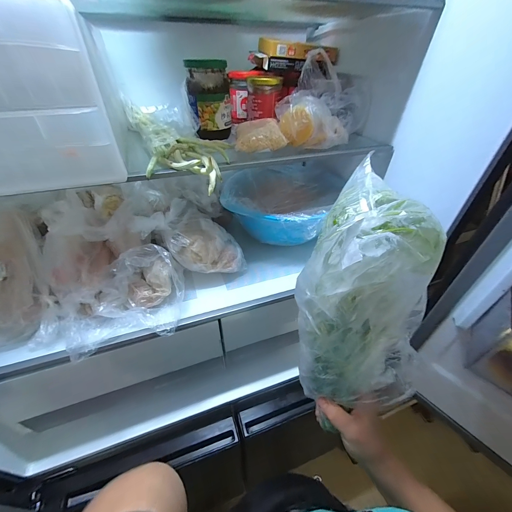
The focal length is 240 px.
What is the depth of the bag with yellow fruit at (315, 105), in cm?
43.4
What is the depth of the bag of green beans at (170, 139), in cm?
40.8
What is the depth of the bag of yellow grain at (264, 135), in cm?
42.9
